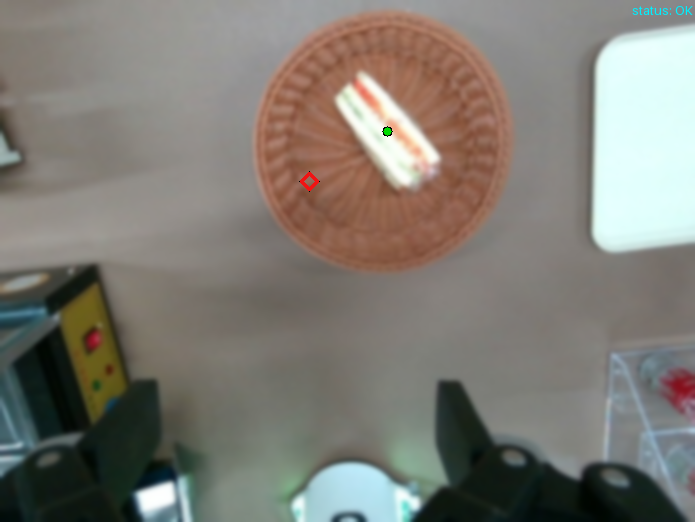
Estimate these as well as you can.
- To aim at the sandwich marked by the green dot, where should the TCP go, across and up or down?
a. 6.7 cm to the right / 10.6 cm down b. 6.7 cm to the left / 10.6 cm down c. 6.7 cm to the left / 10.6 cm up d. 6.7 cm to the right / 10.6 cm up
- d
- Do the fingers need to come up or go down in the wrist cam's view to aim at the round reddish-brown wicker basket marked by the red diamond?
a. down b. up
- b
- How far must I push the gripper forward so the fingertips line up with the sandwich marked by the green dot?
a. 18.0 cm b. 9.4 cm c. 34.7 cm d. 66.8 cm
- c
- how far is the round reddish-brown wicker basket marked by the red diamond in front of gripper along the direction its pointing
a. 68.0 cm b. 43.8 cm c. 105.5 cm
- b
